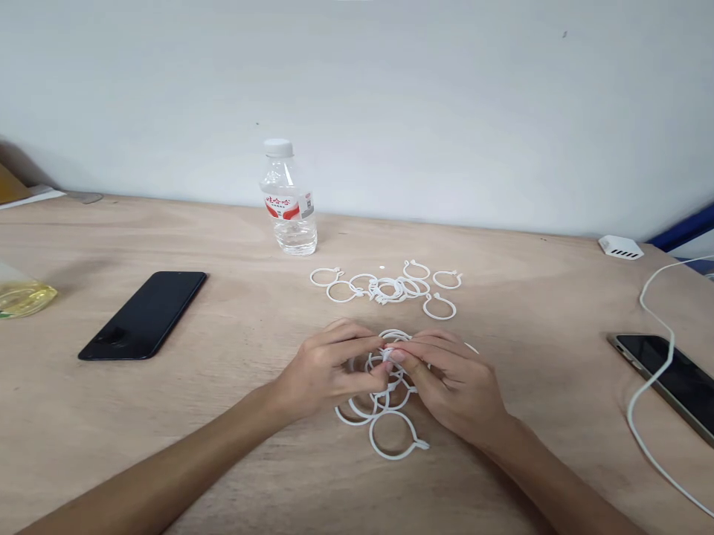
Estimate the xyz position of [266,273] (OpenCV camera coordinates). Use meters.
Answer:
(-0.150, 0.012, 0.378)

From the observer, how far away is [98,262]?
0.374 metres

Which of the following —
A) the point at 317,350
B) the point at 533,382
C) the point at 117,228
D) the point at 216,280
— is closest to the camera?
the point at 317,350

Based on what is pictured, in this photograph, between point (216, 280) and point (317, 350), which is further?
point (216, 280)

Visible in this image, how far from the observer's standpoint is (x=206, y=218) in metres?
0.498

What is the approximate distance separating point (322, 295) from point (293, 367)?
151 millimetres

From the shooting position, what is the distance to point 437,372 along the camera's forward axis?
0.674 feet

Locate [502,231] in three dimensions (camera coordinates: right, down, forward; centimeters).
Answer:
(35.0, -11.4, 55.6)

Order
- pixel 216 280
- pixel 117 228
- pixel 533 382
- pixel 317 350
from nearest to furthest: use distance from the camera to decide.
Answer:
pixel 317 350 < pixel 533 382 < pixel 216 280 < pixel 117 228

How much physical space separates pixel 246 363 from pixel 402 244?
362 mm

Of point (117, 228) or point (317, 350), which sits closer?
point (317, 350)

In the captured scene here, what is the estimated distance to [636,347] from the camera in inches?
13.08

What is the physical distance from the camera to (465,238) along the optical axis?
502 mm

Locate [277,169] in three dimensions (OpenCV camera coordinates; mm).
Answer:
(-102, -167, 292)

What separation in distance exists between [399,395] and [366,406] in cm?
3.7

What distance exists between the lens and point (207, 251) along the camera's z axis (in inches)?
16.42

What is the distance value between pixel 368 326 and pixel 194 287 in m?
0.262

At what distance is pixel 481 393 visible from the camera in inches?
7.16

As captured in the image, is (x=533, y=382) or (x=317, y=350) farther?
(x=533, y=382)

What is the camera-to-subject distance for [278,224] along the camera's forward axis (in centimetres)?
37.5

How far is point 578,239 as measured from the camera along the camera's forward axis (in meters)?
0.549

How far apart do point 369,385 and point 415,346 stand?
59 millimetres

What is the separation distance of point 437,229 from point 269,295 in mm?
397
